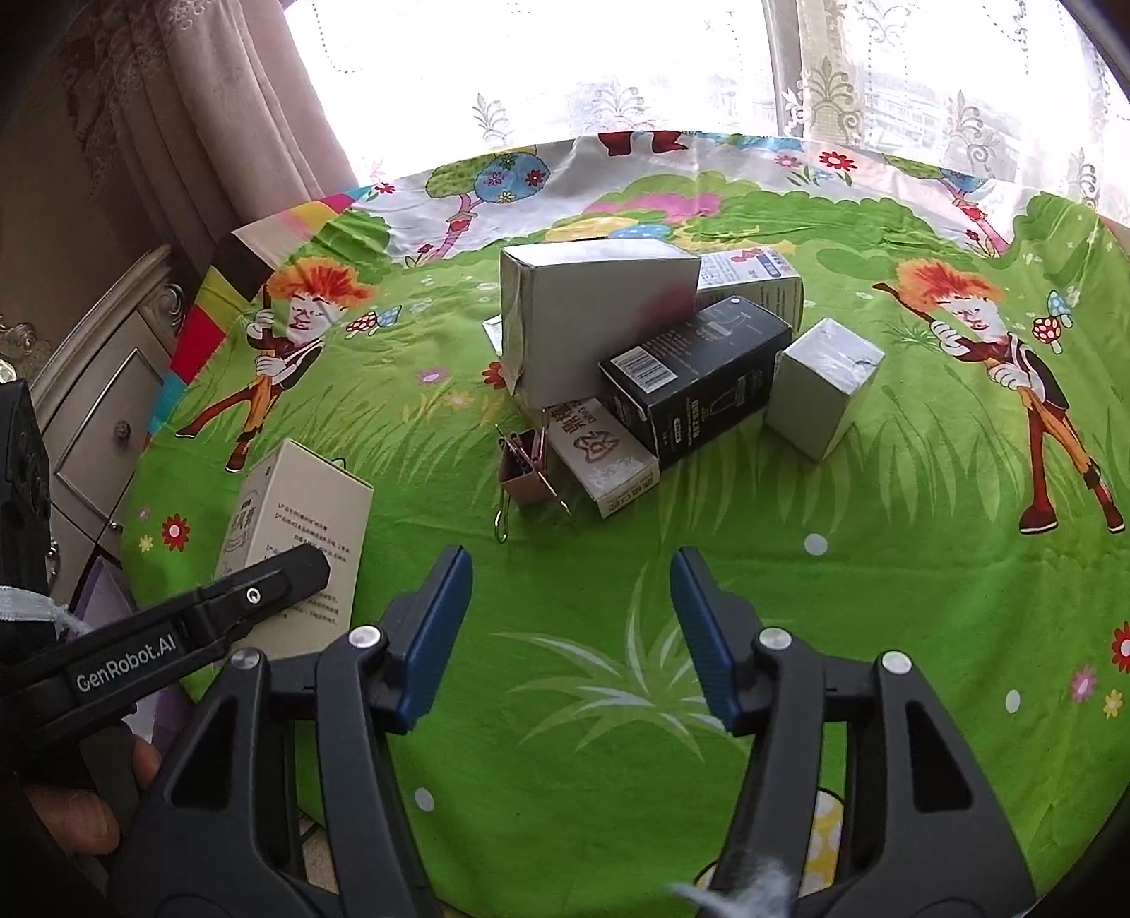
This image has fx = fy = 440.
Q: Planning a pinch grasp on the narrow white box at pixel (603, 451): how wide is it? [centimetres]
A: 3.0 cm.
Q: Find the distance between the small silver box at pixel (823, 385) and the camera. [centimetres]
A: 14.5 cm.
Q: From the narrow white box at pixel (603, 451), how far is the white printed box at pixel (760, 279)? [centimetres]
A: 12.3 cm.
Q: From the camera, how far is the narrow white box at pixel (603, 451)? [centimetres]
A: 18.2 cm.
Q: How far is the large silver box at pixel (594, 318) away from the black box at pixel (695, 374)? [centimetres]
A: 4.8 cm.
